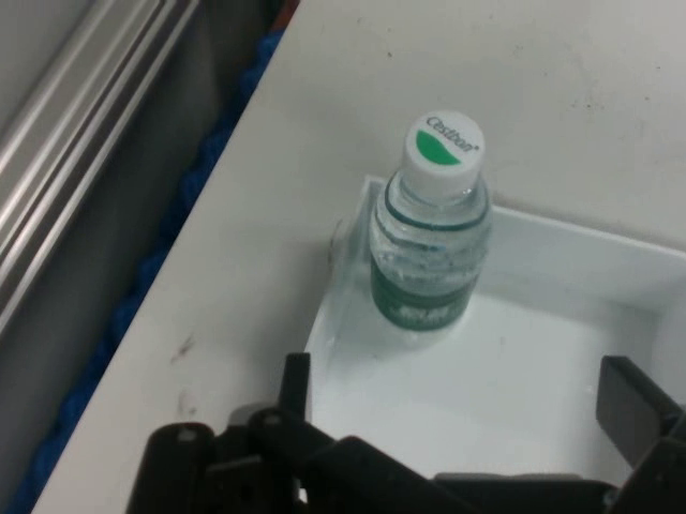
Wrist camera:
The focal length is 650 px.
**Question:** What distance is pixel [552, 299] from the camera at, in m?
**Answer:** Looks like 0.425 m.

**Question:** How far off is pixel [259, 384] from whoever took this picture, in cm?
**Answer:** Approximately 41.1 cm.

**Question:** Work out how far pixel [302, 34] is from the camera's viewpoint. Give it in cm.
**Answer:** 52.9 cm, roughly.

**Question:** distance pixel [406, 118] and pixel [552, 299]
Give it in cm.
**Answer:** Roughly 17.3 cm in a straight line.

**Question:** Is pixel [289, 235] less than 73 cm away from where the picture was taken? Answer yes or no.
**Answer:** yes

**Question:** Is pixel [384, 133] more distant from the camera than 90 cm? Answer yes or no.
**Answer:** no

